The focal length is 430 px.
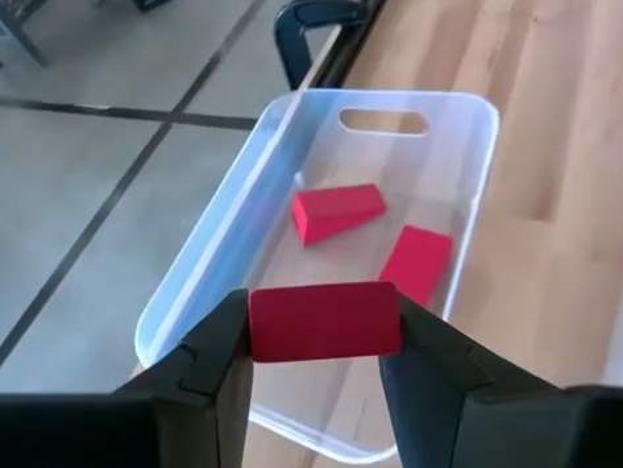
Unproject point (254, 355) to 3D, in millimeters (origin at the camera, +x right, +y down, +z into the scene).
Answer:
(-12, 24, 85)

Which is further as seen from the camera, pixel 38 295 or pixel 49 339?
pixel 38 295

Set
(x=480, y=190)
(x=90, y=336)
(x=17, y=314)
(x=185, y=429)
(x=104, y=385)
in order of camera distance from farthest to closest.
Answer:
1. (x=17, y=314)
2. (x=90, y=336)
3. (x=104, y=385)
4. (x=480, y=190)
5. (x=185, y=429)

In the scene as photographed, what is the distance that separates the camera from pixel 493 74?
360 mm

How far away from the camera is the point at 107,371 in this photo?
130.9 centimetres

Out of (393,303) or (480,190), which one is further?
(480,190)

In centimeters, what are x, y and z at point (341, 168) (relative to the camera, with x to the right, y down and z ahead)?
(2.2, -4.9, 32.6)

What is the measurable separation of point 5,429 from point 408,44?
444mm

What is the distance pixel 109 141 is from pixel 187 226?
2.733 ft

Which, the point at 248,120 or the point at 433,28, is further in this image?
the point at 248,120

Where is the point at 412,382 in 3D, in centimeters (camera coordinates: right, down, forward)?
(1.9, 2.8, 8.0)

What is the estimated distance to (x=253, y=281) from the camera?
11.80 inches

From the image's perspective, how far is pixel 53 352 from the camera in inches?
55.43

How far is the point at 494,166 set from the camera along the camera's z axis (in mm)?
309

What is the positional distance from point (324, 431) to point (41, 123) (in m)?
2.73

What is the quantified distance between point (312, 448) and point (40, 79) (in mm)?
3241

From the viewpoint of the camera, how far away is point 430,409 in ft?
0.24

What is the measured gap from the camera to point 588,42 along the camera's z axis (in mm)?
353

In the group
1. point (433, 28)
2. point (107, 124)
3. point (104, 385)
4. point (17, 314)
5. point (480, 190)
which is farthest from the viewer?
point (107, 124)

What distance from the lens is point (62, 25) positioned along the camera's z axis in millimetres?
3109

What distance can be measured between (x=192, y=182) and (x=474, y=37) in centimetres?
145.4

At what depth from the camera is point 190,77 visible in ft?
7.14

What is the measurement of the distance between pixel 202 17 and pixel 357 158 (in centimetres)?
263.2
